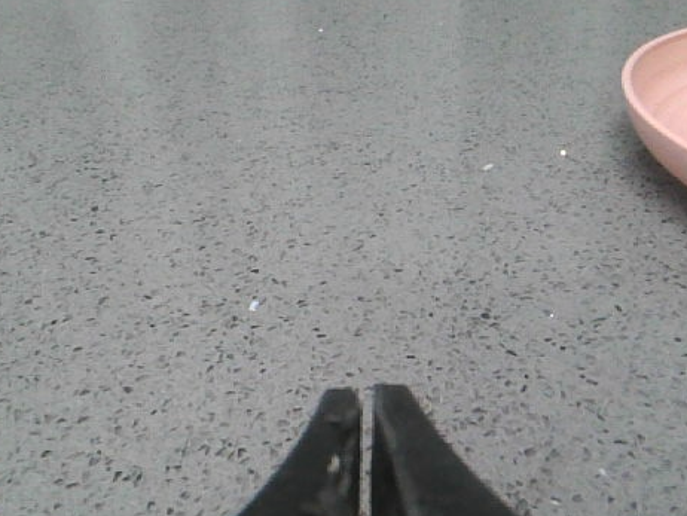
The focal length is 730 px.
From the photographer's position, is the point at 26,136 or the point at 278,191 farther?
the point at 26,136

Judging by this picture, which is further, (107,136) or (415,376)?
(107,136)

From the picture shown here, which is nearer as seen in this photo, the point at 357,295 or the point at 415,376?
the point at 415,376

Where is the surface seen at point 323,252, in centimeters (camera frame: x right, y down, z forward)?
(-0.7, -0.2, 24.8)

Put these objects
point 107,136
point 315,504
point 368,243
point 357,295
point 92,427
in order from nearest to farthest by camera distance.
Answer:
point 315,504 < point 92,427 < point 357,295 < point 368,243 < point 107,136

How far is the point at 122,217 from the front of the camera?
27.3 centimetres

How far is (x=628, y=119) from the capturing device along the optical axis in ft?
1.068

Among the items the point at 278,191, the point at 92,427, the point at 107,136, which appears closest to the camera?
the point at 92,427

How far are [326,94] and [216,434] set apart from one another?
229 millimetres

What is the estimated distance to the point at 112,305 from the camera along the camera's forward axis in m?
0.228

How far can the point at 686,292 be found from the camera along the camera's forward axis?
0.720 feet

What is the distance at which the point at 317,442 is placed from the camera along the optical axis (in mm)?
97

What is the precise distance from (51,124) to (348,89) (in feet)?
0.471

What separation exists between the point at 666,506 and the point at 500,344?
2.40 inches

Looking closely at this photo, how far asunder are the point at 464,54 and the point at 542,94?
7.2 cm

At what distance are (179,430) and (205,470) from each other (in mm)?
15

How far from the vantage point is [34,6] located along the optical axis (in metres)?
0.533

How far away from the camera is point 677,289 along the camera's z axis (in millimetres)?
221

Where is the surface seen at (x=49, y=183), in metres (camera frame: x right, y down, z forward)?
(-0.118, -0.030, 0.299)

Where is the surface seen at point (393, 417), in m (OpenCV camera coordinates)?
(0.007, 0.022, 0.103)

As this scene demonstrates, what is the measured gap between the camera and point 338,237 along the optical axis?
0.839 feet

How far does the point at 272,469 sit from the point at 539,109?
0.234 m

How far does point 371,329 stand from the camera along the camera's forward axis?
0.698 feet
